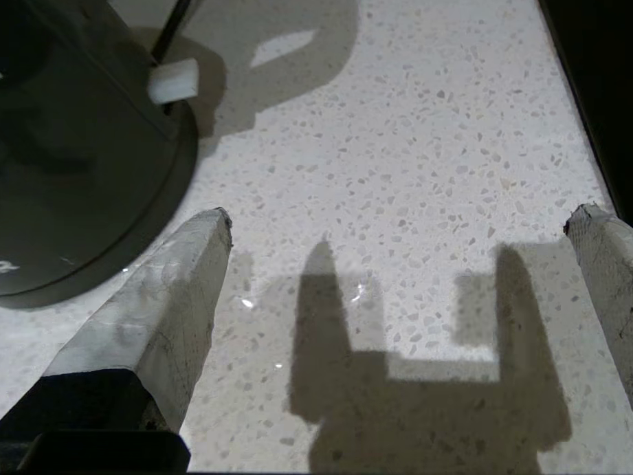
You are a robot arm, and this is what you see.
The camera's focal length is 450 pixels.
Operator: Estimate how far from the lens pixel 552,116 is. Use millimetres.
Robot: Close to 182 mm.
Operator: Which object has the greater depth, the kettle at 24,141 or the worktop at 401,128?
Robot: The worktop sits farther back.
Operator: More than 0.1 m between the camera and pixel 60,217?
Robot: Yes
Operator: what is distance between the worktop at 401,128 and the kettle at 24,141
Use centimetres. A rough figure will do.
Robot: Around 14 cm, point to point.
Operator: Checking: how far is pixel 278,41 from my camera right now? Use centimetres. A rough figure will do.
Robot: Its depth is about 25 cm.
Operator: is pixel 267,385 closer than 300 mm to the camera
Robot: Yes
